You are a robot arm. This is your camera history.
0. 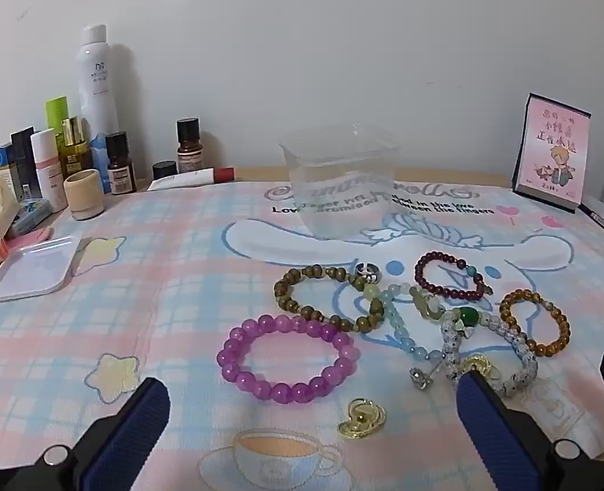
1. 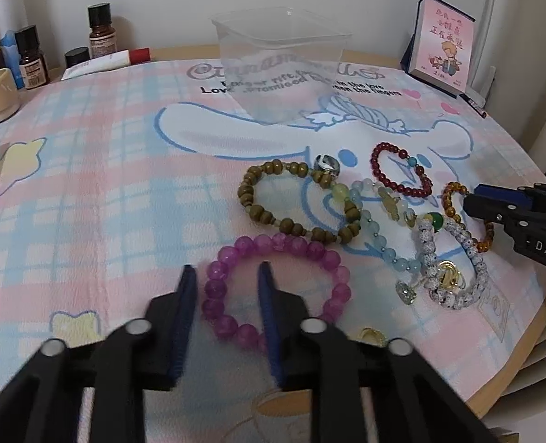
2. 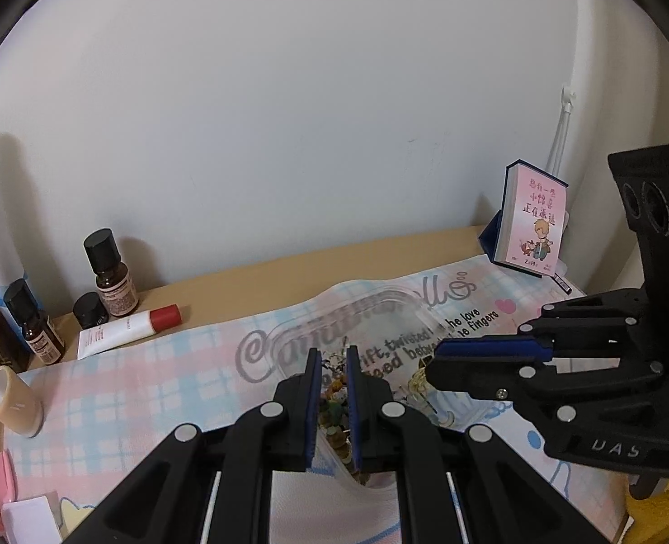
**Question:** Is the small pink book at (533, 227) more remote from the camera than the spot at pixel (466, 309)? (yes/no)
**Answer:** yes

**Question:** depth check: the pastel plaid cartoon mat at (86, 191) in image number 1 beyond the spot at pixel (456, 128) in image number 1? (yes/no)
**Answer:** no

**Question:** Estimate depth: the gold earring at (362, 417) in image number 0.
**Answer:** 15.1 centimeters

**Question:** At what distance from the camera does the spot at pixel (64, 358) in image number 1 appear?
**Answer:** 5.7 centimeters

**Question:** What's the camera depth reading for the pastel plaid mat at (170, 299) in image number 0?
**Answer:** 22.9 centimeters

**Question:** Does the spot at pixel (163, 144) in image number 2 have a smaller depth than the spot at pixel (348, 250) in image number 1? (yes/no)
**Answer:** no

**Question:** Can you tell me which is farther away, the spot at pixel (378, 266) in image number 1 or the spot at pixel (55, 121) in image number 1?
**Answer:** the spot at pixel (55, 121) in image number 1

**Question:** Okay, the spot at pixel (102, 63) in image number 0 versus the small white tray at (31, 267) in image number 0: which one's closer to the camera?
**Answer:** the small white tray at (31, 267) in image number 0

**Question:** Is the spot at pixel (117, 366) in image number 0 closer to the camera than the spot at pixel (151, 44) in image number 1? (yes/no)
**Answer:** yes

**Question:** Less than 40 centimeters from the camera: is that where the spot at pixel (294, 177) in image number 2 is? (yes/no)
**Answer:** yes

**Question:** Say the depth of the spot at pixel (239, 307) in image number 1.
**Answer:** 12.6 centimeters

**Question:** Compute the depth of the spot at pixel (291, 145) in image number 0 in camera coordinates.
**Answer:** 33.3 centimeters

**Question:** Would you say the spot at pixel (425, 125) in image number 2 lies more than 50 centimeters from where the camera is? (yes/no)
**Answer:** no

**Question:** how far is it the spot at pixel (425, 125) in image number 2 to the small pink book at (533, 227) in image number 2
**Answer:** 20.6 centimeters

